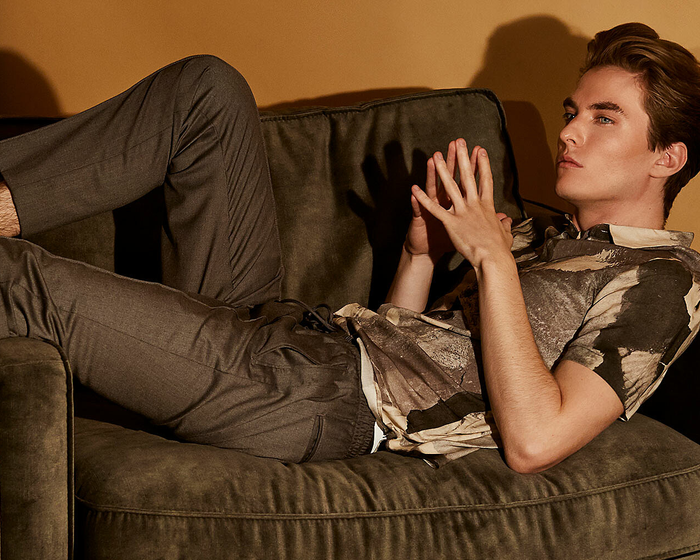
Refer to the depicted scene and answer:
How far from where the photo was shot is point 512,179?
8.14ft

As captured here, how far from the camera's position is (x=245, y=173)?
6.98 feet

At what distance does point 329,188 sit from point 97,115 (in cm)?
51

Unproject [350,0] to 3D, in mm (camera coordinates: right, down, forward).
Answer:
(0, -576, 2847)

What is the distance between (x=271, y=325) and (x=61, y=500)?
0.43 m

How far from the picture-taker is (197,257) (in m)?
2.10

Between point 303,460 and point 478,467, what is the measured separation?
24cm

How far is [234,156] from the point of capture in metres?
2.10

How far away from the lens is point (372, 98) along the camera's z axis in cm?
289

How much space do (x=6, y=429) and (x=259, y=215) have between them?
651 millimetres

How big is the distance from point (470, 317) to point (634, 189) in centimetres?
33

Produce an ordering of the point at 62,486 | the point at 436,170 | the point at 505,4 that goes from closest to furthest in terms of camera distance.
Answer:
the point at 62,486
the point at 436,170
the point at 505,4

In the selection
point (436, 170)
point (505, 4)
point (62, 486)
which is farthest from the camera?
point (505, 4)

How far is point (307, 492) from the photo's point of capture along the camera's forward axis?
1785mm

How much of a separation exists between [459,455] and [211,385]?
0.37 metres

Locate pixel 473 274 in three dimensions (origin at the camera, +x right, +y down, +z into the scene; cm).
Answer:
(20, -1, 230)

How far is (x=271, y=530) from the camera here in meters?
1.74

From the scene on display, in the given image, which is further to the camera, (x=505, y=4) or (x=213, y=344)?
(x=505, y=4)

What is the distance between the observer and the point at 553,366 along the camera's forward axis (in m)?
1.95

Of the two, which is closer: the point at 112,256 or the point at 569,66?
the point at 112,256

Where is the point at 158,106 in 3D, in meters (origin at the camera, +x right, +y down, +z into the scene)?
(-0.29, -0.26, 2.05)

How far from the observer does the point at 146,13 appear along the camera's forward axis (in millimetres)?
2917

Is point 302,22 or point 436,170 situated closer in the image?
point 436,170
